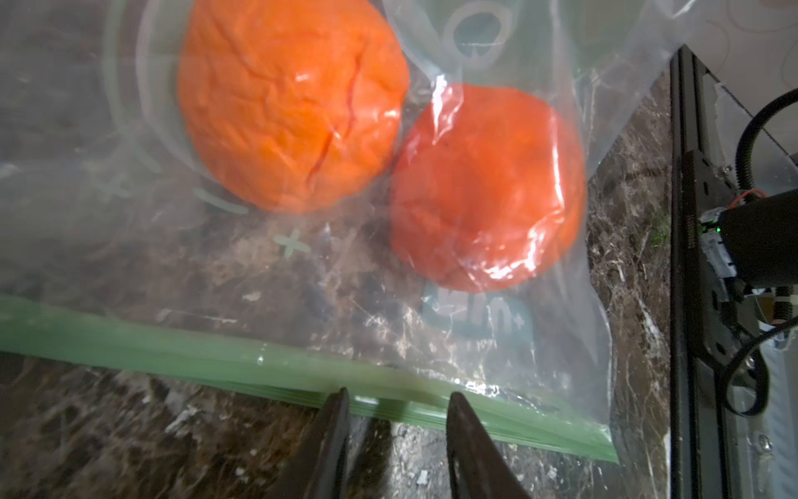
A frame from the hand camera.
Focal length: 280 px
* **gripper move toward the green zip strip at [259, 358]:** 4.9 cm to the left, 1.0 cm up, 1.0 cm forward
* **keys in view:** no
